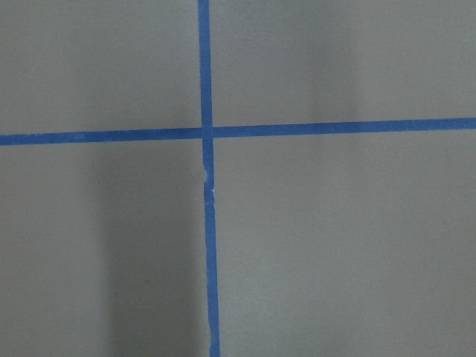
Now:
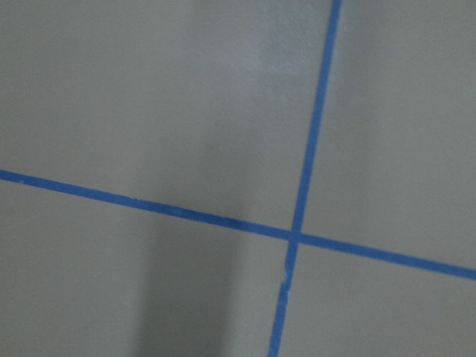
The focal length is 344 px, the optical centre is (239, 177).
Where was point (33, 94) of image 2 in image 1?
out of view
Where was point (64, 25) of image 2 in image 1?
out of view
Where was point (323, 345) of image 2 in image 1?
[258, 233]
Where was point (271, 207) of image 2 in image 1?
[176, 108]
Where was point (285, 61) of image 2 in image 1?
out of view
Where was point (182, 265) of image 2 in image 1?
[101, 189]
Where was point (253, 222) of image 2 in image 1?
[161, 127]
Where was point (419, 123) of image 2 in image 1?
out of view
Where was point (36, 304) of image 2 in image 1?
out of view
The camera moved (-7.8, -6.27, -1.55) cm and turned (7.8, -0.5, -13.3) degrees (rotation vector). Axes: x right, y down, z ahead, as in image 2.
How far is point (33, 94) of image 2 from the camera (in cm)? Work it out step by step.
Same point in image 1: out of view, so can't triangulate
Depth ~ 37.1 cm
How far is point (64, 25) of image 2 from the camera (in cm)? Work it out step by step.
Same point in image 1: out of view, so can't triangulate
Depth ~ 37.6 cm
